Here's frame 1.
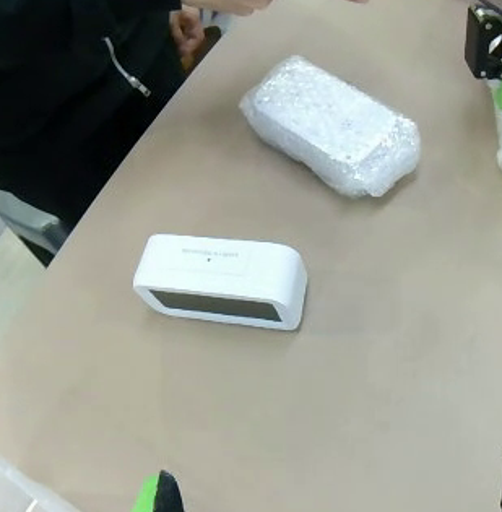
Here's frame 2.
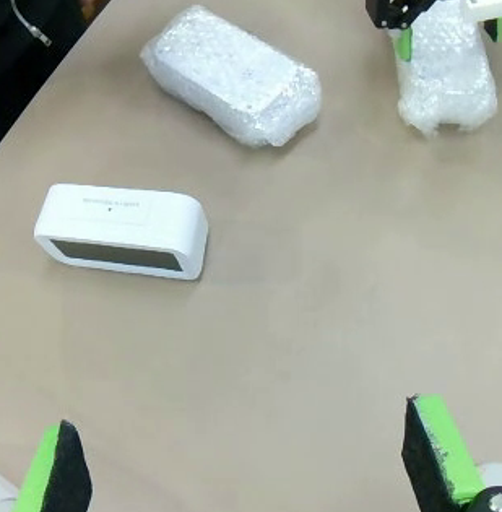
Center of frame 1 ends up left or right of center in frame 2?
left
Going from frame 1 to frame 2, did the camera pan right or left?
right
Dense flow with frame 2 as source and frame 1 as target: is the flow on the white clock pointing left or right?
right
